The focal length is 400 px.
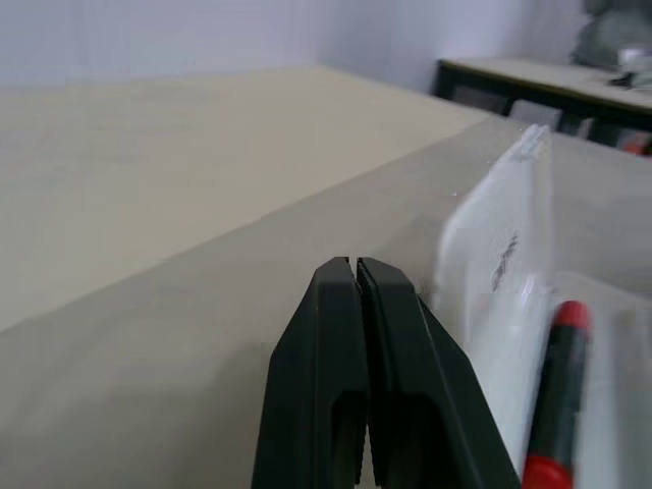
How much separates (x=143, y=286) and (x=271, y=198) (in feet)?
0.42

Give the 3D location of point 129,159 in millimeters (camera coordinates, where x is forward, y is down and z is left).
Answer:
(325, -72, 159)

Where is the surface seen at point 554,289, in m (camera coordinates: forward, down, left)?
(0.239, 0.025, -0.137)

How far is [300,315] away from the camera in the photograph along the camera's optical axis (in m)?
0.07

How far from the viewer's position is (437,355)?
0.07 meters

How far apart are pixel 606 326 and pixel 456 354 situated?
0.21 metres

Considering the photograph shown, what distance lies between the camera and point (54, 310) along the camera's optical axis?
0.18 meters

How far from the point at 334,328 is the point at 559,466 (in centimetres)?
12.5

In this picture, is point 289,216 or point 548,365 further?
point 289,216

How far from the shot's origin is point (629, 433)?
16.4 centimetres

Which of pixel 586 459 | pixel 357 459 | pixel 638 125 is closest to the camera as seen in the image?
pixel 357 459

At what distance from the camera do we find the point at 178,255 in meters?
0.22

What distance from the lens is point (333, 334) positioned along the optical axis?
0.07m

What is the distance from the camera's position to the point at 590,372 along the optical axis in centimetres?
18.9

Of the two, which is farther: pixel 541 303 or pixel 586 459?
pixel 541 303

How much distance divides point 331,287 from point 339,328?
1.1cm

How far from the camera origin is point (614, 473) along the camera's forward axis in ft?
0.49

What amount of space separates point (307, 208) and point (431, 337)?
0.23m

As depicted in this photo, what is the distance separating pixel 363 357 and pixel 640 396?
0.621 ft

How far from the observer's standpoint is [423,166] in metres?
0.41

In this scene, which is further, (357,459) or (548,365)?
(548,365)

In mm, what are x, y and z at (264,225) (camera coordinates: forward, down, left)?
(265, -14, 40)

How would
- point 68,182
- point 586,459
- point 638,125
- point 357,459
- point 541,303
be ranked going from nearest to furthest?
point 357,459 → point 586,459 → point 541,303 → point 68,182 → point 638,125
